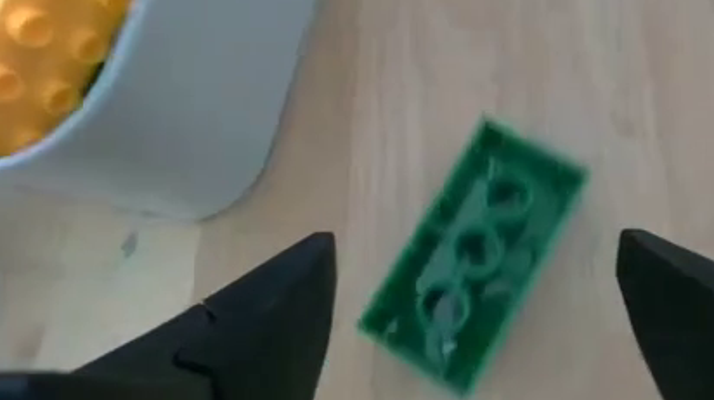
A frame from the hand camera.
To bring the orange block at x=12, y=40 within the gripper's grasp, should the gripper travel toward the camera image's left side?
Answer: yes
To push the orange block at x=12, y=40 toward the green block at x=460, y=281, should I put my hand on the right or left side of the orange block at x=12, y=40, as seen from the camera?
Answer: left
